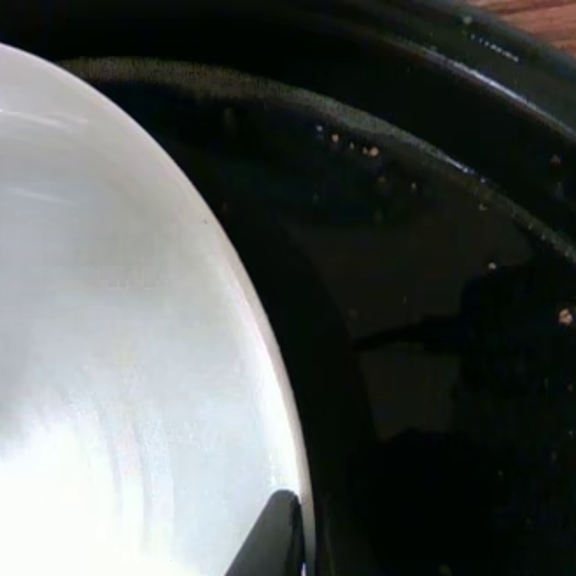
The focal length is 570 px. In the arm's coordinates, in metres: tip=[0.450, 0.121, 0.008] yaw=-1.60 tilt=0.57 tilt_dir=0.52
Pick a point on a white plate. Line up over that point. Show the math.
White plate: at (49, 449)
Where the gripper would land: (321, 507)
Gap right in the image ≈ -0.062 m
Gap up in the image ≈ 0.006 m
Image right, in the arm's axes = (cos(yaw), sin(yaw)) = (cos(-1.60), sin(-1.60)) = (-0.029, -1.000)
Image up, in the arm's axes = (-sin(yaw), cos(yaw)) = (1.000, -0.029)
Move = gap right × image right + gap up × image up = -0.062 × (-0.029, -1.000) + 0.006 × (1.000, -0.029) = (0.008, 0.062) m
Goal = tip + move = (0.450, 0.121) + (0.008, 0.062) = (0.458, 0.183) m
Distance to move = √(0.008² + 0.062²) = 0.063 m
Lined up before moving (within 0.02 m)? 0.063 ≥ 0.02, so no
